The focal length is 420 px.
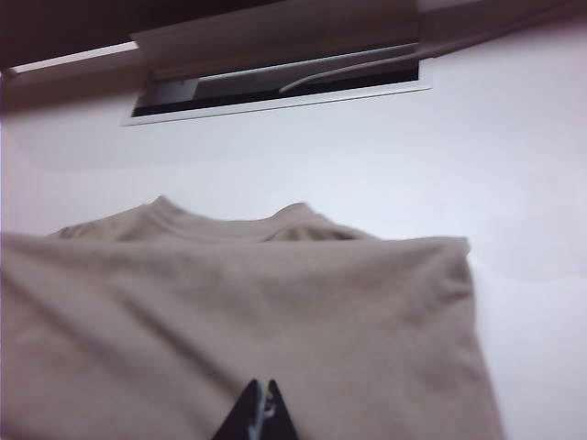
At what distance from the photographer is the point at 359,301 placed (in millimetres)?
311

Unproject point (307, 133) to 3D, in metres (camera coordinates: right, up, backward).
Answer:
(0.009, 0.090, -0.439)

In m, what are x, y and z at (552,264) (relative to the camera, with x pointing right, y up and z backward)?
(0.183, -0.033, -0.303)

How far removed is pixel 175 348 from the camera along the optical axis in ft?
1.193

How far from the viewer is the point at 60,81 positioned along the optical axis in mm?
656

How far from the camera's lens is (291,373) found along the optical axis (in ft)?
1.045

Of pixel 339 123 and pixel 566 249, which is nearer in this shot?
pixel 566 249

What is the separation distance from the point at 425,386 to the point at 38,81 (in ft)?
2.392

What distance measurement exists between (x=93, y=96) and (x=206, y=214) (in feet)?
1.041

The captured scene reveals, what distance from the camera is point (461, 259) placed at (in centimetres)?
28.4

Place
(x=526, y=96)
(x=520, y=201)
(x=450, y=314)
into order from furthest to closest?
(x=526, y=96) > (x=520, y=201) > (x=450, y=314)

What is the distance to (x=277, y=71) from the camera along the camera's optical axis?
1.650 feet

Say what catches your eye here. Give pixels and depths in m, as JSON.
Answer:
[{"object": "T-shirt", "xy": [238, 292], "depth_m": 0.369}]

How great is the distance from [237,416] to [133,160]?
0.475 m

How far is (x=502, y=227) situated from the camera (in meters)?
0.327

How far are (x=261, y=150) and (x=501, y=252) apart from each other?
25.3 centimetres

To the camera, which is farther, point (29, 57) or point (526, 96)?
point (29, 57)

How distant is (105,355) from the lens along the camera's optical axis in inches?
15.08
